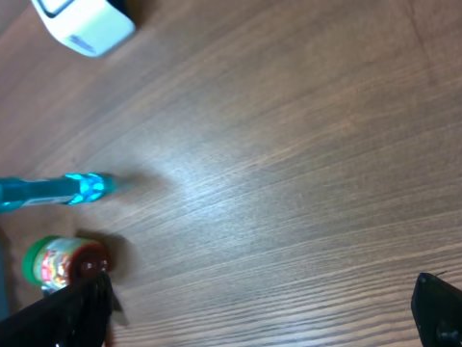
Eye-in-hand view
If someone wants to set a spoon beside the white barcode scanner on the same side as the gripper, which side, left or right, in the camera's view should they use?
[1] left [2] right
[2]

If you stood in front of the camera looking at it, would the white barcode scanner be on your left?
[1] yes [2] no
[2]

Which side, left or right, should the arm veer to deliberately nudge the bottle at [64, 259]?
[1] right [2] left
[2]

